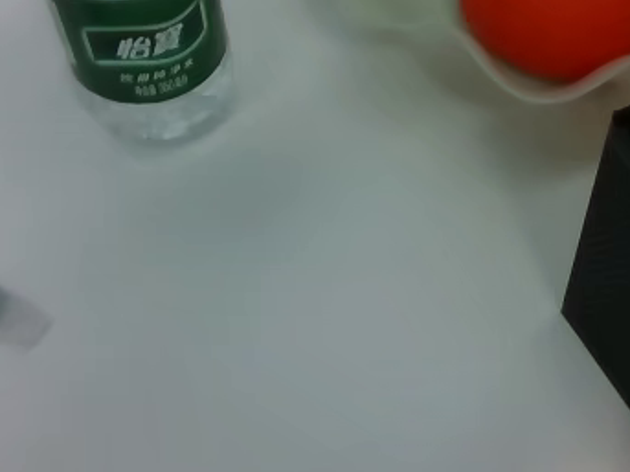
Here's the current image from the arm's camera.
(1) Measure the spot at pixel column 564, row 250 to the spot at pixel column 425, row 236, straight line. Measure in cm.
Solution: Around 5.0cm.
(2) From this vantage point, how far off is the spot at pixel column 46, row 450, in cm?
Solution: Depth: 36.4cm.
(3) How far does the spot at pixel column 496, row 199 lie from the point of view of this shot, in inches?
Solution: It's 16.0in away.
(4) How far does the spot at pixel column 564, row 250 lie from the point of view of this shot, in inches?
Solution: 15.5in.
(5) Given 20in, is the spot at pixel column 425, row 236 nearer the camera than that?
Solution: Yes.
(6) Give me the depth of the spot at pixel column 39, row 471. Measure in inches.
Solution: It's 14.2in away.
